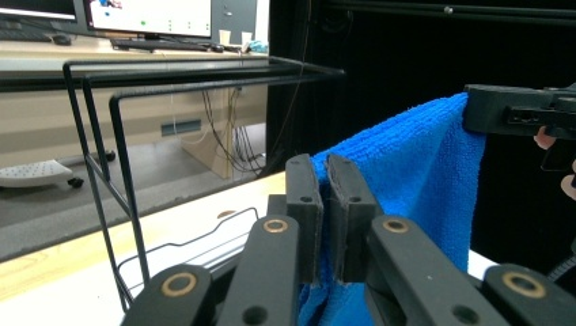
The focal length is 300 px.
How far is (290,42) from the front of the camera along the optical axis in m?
1.40

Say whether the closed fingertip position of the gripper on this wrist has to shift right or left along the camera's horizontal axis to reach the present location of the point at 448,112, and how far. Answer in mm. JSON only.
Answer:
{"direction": "right", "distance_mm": 82}

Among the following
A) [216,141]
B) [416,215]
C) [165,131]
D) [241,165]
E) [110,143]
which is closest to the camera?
[416,215]

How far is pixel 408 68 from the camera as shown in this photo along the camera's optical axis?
47.52 inches

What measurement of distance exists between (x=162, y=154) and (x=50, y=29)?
0.89m

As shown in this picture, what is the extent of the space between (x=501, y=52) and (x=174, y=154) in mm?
1857

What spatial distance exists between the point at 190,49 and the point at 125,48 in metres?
0.31

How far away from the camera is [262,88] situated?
173.8 centimetres

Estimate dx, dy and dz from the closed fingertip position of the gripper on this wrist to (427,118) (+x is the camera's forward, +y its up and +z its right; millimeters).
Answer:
(48, 32, 67)

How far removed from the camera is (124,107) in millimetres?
1292

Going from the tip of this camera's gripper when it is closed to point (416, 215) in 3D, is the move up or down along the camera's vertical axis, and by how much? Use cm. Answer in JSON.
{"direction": "down", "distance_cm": 2.3}

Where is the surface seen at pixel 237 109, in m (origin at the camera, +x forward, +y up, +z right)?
(1.679, 0.307, -0.292)

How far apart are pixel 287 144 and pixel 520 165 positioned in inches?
39.77

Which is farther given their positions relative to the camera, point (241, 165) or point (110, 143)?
point (241, 165)

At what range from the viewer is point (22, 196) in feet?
4.72

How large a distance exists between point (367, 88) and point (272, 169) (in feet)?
2.33

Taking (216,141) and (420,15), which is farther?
(216,141)

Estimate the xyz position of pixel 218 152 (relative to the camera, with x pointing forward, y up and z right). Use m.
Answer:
(1.780, 0.063, -0.424)

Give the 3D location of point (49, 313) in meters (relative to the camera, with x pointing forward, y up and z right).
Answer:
(0.310, -0.158, -0.252)

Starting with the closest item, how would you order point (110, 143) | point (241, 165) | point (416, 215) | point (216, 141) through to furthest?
point (416, 215)
point (110, 143)
point (216, 141)
point (241, 165)

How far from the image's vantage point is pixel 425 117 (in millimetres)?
161

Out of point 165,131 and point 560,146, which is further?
point 165,131

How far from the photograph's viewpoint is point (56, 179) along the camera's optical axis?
58.37 inches

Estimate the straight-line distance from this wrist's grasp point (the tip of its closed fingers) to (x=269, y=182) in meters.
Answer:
0.54

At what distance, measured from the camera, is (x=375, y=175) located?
0.436 ft

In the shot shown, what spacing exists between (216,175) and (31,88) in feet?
3.62

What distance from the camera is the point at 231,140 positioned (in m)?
1.76
